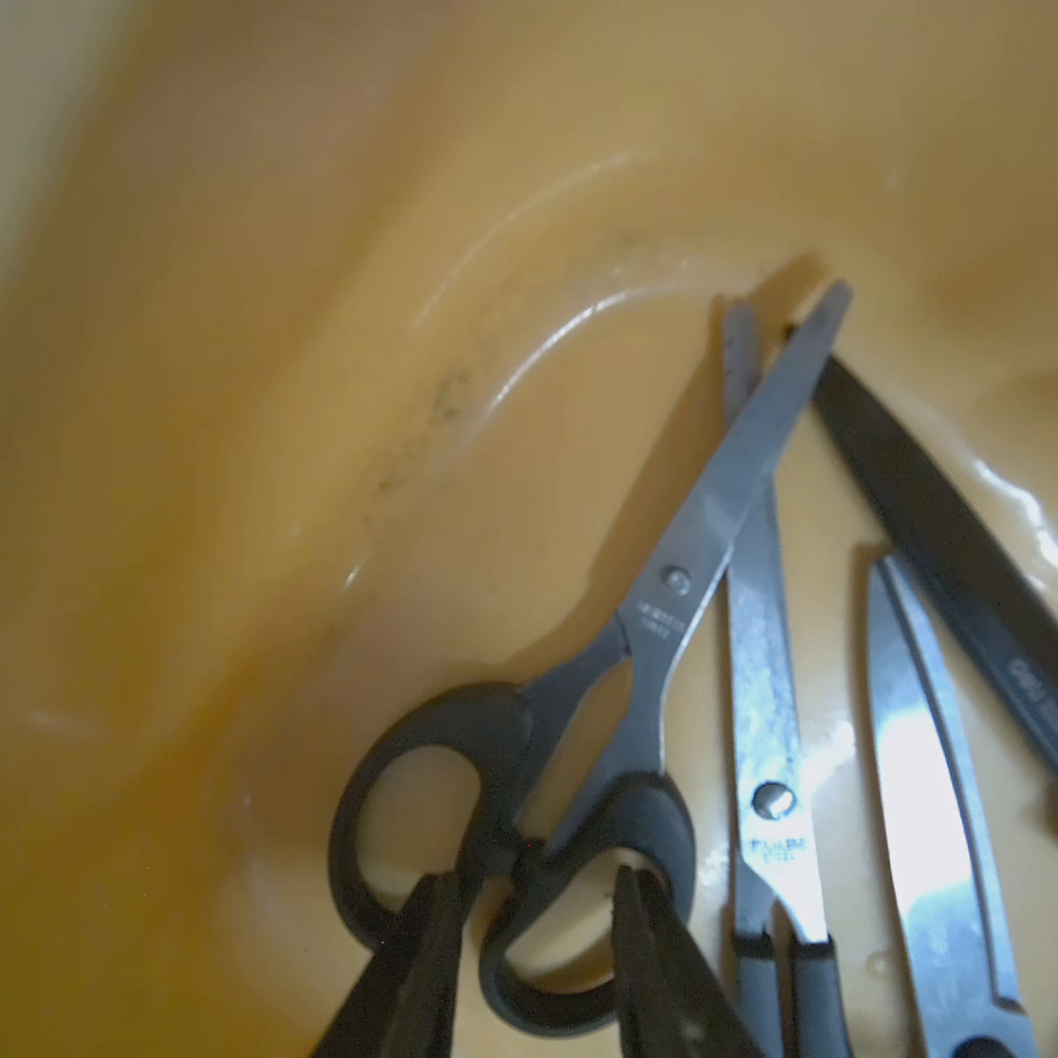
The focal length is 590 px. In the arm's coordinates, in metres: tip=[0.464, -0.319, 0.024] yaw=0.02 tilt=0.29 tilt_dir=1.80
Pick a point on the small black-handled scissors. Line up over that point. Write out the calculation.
Small black-handled scissors: pixel (502, 725)
Spot straight below the gripper: (551, 850)
Gap right in the image ~ -0.009 m
Gap up in the image ~ 0.019 m
Image right, in the arm's axes = (cos(yaw), sin(yaw)) = (cos(0.02), sin(0.02)) = (1.000, 0.020)
Image up, in the arm's axes = (-sin(yaw), cos(yaw)) = (-0.020, 1.000)
Move = gap right * image right + gap up * image up = -0.009 * (1.000, 0.020) + 0.019 * (-0.020, 1.000) = (-0.009, 0.019) m
Goal = tip + move = (0.464, -0.319) + (-0.009, 0.019) = (0.455, -0.300) m
Length of the move = sqrt((-0.009)**2 + 0.019**2) = 0.021 m
Lined up already (within 0.02 m)? 0.021 >= 0.02, so no
